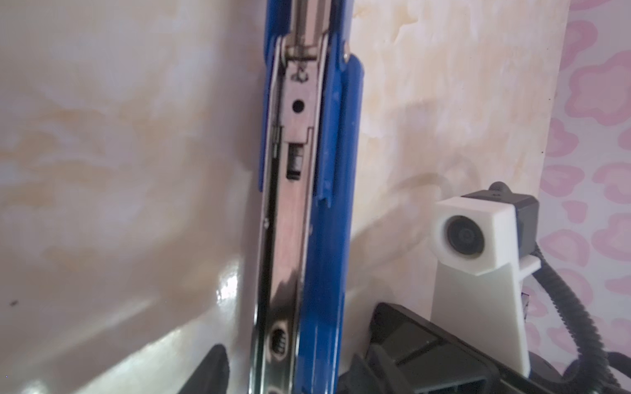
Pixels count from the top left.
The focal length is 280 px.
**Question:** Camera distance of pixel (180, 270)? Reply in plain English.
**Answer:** Pixel (180, 270) lies at roughly 9.8 centimetres from the camera.

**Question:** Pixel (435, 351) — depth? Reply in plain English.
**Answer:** Seen from the camera, pixel (435, 351) lies at a depth of 15.0 centimetres.

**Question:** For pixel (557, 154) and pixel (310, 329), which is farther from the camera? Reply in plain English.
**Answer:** Out of pixel (557, 154) and pixel (310, 329), the one further from the camera is pixel (557, 154).

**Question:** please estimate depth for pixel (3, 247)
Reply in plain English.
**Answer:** From the lens, pixel (3, 247) is about 6.5 centimetres away.

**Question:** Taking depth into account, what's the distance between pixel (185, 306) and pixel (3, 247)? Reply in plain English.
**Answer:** From pixel (185, 306) to pixel (3, 247) it is 5.4 centimetres.

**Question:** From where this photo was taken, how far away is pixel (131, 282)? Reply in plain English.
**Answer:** In this image, the depth of pixel (131, 282) is roughly 8.7 centimetres.

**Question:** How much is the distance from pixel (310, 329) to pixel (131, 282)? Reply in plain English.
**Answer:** The straight-line distance between pixel (310, 329) and pixel (131, 282) is 6.3 centimetres.

